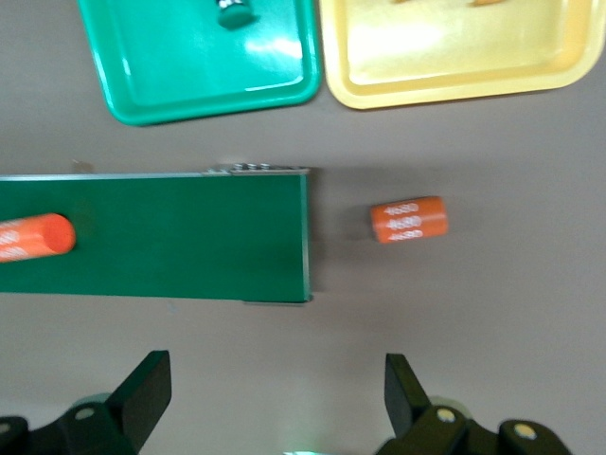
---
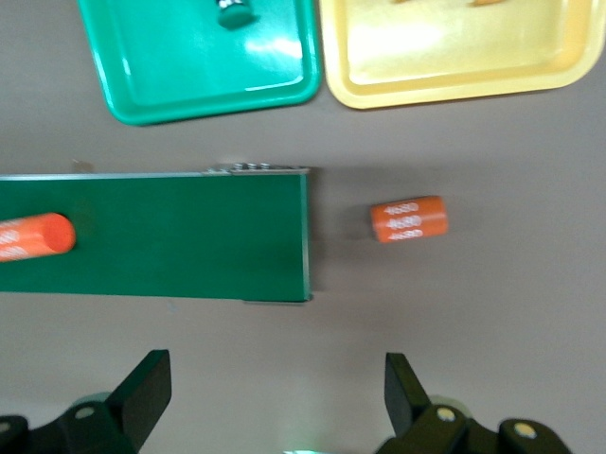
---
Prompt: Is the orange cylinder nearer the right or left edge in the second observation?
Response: left

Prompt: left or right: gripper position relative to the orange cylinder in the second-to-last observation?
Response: right

